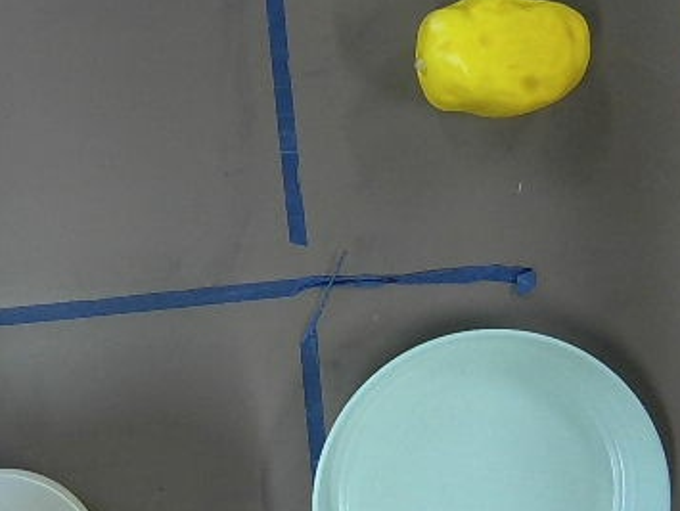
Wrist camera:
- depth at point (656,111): 0.52 meters
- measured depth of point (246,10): 0.49 meters
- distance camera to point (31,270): 0.49 meters
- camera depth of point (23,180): 0.49 meters
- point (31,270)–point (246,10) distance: 0.19 meters
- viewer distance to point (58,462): 0.50 meters
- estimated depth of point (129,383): 0.50 meters
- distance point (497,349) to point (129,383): 0.21 meters
